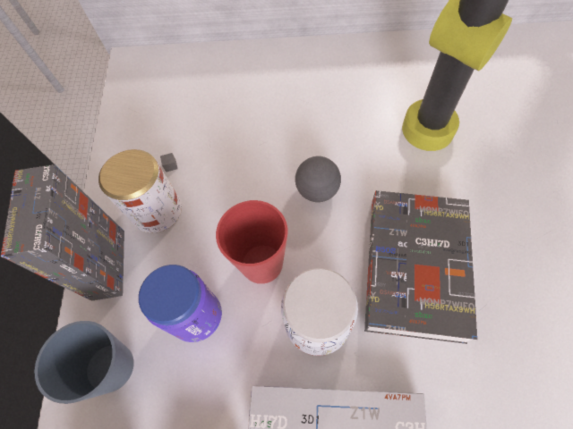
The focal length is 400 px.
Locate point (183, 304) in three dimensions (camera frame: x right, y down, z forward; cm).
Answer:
(-10.7, 9.3, 42.2)

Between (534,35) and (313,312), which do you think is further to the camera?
(534,35)

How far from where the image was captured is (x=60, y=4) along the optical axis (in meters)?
1.871

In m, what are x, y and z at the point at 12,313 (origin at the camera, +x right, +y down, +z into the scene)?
(-0.611, 0.222, 0.931)

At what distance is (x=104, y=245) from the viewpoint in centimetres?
52.1

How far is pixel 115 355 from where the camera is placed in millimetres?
439

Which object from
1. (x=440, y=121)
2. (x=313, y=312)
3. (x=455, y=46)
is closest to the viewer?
(x=313, y=312)

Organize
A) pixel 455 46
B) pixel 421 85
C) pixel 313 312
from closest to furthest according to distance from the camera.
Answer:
pixel 313 312 < pixel 455 46 < pixel 421 85

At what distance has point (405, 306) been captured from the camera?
490 millimetres

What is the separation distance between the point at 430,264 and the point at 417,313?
6.8cm

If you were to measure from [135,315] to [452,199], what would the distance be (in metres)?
0.458

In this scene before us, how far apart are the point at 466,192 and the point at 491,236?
7.5 centimetres

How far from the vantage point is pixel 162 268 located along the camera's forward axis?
17.35 inches

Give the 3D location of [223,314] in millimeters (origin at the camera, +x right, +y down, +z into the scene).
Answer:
(-82, 132, 534)

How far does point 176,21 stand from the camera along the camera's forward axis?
2.356ft

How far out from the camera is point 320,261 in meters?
0.558

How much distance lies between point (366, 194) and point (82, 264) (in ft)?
1.264

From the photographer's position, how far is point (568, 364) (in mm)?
482

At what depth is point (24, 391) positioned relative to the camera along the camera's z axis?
0.950 metres

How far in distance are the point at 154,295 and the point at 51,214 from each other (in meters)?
0.129

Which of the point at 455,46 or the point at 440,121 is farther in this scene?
the point at 440,121

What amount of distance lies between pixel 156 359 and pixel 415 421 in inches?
12.55
